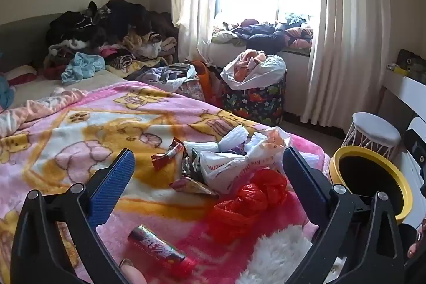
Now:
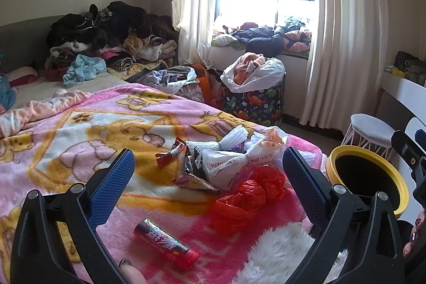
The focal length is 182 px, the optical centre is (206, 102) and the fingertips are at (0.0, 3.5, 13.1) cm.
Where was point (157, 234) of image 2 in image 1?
[152, 241]
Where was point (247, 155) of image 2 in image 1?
[247, 158]
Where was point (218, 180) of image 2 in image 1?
[217, 183]
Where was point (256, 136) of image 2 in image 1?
[256, 137]
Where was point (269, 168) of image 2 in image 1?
[270, 171]
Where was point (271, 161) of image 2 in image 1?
[272, 163]
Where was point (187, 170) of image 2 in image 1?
[184, 173]
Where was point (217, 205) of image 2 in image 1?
[215, 210]
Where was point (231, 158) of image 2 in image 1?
[231, 160]
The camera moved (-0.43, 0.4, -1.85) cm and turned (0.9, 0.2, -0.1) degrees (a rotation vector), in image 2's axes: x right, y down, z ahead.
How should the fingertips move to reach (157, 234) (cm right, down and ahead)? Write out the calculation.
Match in image 1: (152, 241)
Lens distortion: too large to triangulate
Estimated depth ≈ 18.5 cm
Right of the camera ≈ -6.4 cm
Down from the camera ≈ 17.4 cm
Offset = (right, down, depth) − fingertips = (-6.4, 17.4, 18.5) − (0.0, 3.5, 13.1) = (-6.4, 13.9, 5.4) cm
Would closing now pinch that exact spot? no
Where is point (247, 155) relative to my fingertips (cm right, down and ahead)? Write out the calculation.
Match in image 1: (247, 158)
Lens distortion: small
Corrected for the turn = (247, 158) rotated by (-0.9, -0.2, 0.1) degrees = (246, 161)
Parallax in y = 161 − 155 = 6 px, too small to triangulate
Estimated depth ≈ 31.1 cm
Right of the camera ≈ 7.3 cm
Down from the camera ≈ 9.7 cm
Offset = (right, down, depth) − fingertips = (7.3, 9.7, 31.1) − (0.0, 3.5, 13.1) = (7.3, 6.2, 18.0) cm
Would closing now pinch that exact spot? no
